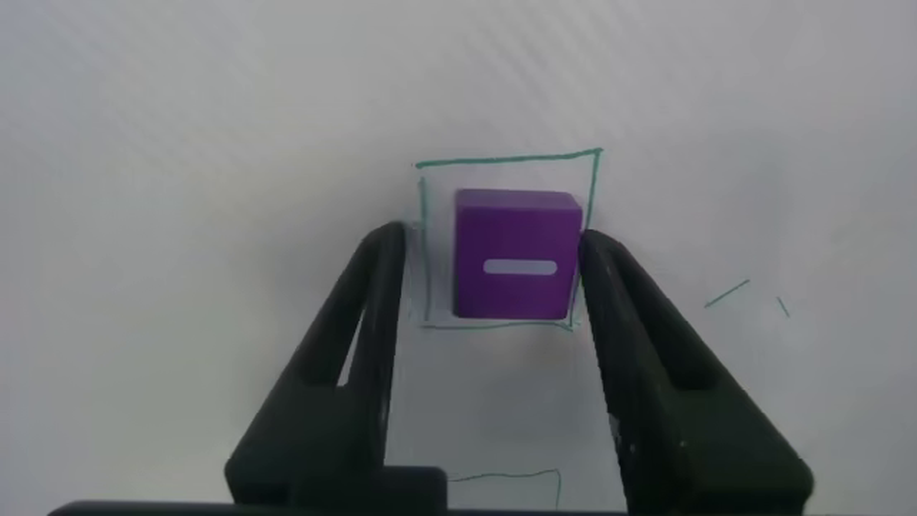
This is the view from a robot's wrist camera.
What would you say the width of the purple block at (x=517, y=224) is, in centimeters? I'd put it at 3.3 cm.
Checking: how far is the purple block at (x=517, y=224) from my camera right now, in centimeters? The camera is 12.0 cm from the purple block at (x=517, y=224).
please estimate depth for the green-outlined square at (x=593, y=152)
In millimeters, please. 116 mm.
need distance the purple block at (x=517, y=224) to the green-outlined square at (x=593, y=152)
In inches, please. Roughly 1.0 in.
